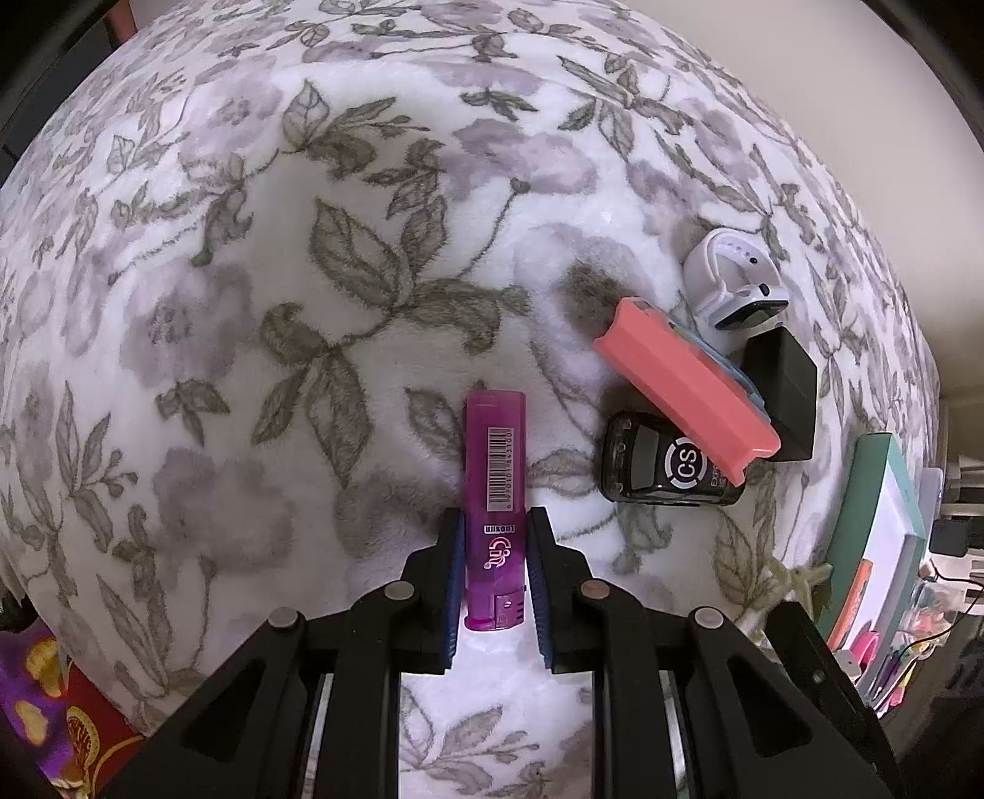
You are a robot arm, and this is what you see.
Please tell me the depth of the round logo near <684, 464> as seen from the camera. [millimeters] 113 mm
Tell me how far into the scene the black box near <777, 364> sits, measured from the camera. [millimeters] 126 mm
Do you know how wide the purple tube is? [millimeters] 19 mm
